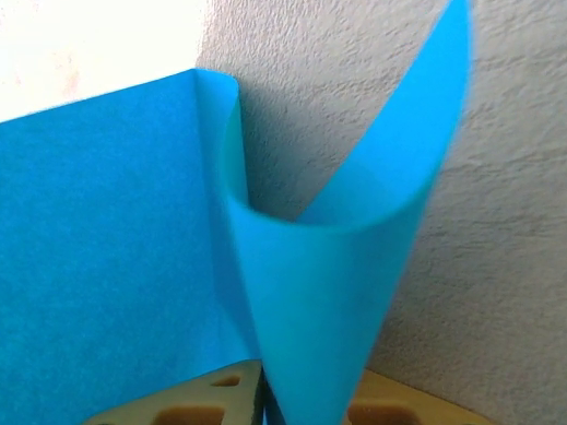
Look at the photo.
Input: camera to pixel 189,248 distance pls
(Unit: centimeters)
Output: about 8.3 cm
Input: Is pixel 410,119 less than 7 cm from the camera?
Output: yes
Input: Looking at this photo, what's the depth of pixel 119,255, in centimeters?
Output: about 6.6 cm
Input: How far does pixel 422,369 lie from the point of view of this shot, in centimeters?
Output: about 7.0 cm
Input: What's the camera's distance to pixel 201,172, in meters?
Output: about 0.085 m
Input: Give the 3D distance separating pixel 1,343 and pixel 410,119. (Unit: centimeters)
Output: about 5.7 cm
